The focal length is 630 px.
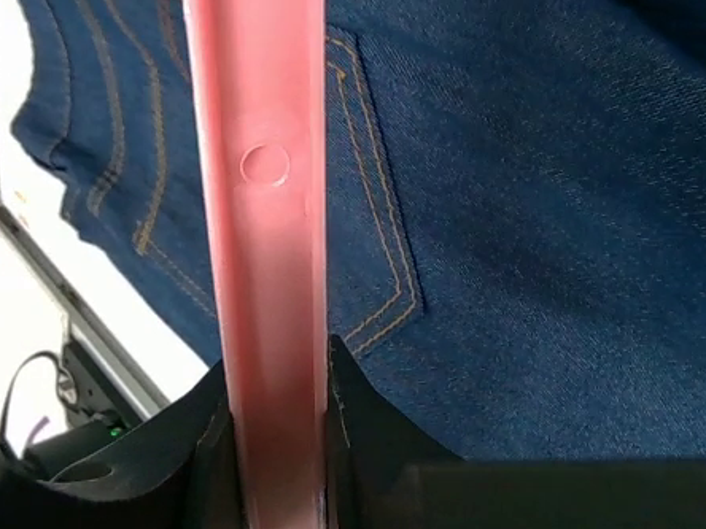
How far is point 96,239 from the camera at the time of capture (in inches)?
14.23

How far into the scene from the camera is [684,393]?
15.0 centimetres

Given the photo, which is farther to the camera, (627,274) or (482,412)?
(482,412)

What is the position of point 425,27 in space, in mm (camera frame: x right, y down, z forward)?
(17, -57, 152)

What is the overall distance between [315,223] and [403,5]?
0.095 meters

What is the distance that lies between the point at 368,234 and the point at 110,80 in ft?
0.575

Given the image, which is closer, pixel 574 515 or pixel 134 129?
pixel 574 515

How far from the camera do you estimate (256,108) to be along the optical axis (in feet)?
0.238

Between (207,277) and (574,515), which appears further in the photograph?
(207,277)

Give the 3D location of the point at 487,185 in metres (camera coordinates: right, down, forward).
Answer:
(0.034, -0.020, 0.161)

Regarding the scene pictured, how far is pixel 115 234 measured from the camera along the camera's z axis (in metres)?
0.324

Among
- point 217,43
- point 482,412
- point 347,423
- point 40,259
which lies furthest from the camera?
point 40,259

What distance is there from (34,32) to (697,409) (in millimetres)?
347

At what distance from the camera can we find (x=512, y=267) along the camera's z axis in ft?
0.547

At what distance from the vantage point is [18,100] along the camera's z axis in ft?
1.438

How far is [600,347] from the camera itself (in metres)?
0.160

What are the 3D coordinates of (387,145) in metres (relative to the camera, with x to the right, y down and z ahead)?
(0.009, -0.033, 0.174)

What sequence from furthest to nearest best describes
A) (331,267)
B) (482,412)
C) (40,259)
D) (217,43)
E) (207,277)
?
(40,259) → (207,277) → (331,267) → (482,412) → (217,43)

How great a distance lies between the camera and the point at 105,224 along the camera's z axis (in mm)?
327

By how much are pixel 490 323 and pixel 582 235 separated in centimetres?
4.0

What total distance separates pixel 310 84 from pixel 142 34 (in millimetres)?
187

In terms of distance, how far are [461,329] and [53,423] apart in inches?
18.73

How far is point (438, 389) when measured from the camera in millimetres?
203
